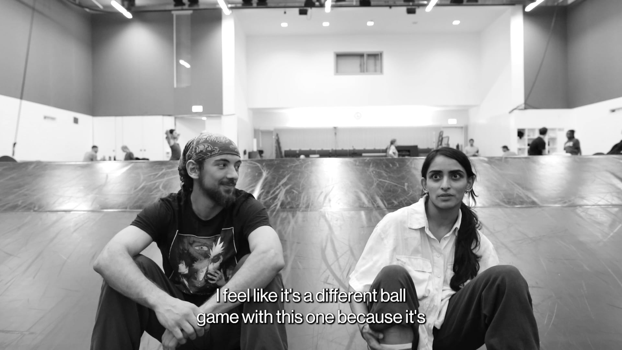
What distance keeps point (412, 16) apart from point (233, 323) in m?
13.0

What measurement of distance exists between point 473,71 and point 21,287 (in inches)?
573

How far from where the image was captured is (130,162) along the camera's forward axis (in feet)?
12.5

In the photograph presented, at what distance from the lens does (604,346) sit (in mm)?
1417

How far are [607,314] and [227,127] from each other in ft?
37.4

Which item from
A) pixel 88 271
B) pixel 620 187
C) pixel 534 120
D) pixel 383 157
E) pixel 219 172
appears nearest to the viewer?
pixel 219 172

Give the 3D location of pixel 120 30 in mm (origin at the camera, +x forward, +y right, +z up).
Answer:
(12430, -6071, 4586)

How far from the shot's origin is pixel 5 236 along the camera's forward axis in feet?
7.48

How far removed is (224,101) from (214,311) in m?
11.5

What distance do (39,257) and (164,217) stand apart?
1.07 metres

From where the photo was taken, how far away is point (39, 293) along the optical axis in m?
1.76

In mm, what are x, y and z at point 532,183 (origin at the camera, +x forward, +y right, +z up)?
(3145, 1786, -72)

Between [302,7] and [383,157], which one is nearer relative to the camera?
[383,157]

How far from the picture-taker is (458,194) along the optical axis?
135 cm

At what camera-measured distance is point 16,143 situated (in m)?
8.98

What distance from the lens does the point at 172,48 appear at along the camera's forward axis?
40.5 feet

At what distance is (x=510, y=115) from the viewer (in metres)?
11.8

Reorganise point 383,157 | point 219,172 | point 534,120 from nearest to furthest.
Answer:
point 219,172
point 383,157
point 534,120

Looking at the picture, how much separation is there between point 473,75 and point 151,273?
14.5 meters

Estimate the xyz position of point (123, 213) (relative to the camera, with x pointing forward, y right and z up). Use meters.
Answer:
(2.65, -1.28, -0.26)

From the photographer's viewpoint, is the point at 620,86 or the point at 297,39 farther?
the point at 297,39

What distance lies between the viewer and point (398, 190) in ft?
9.88

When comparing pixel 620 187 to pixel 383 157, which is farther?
pixel 383 157
